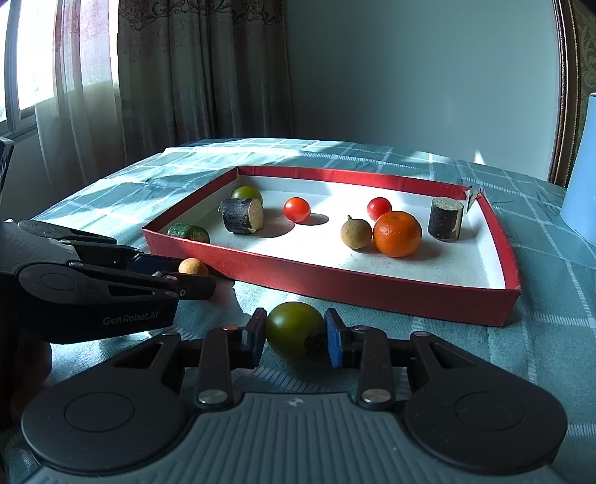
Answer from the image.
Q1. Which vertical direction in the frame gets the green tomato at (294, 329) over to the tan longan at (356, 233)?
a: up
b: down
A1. a

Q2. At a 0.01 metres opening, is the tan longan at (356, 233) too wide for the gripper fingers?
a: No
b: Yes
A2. b

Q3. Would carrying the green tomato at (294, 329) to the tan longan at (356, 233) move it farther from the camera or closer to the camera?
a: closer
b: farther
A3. b

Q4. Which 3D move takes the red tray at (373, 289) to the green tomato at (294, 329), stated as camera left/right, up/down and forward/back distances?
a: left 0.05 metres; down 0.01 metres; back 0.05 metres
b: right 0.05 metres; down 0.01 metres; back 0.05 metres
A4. a

